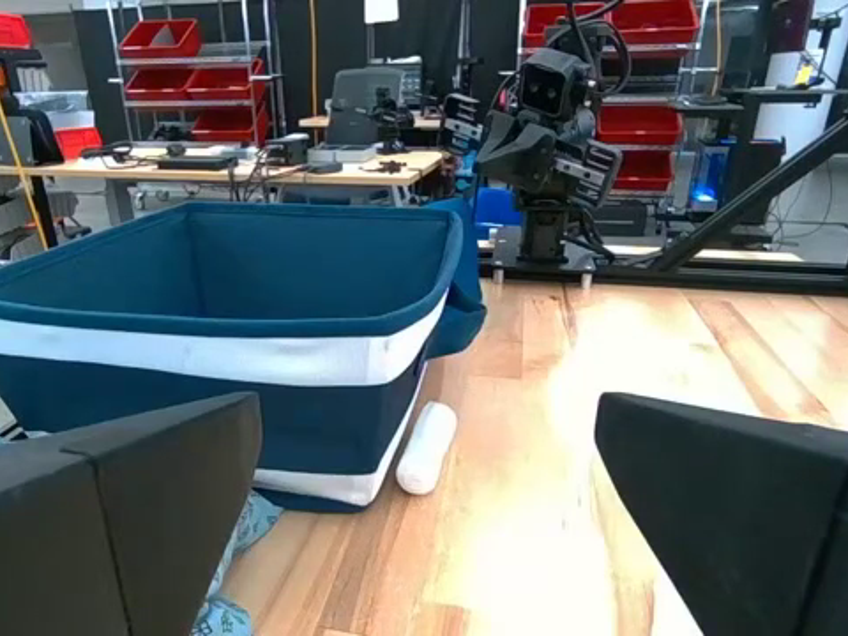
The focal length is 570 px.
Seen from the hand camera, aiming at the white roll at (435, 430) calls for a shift down.
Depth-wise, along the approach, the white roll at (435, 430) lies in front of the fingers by 24.6 cm.
